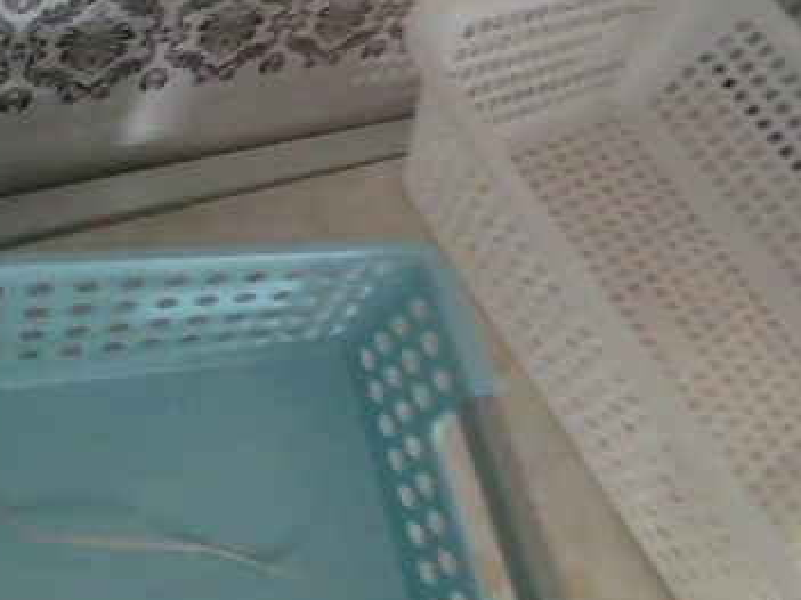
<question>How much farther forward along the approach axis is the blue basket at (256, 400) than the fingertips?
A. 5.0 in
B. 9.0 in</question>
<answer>B</answer>
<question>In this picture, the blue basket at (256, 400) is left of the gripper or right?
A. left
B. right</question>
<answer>A</answer>
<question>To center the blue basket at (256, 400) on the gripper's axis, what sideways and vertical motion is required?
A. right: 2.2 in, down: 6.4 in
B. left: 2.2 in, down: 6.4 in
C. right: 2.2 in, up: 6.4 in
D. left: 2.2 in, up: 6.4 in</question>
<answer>B</answer>
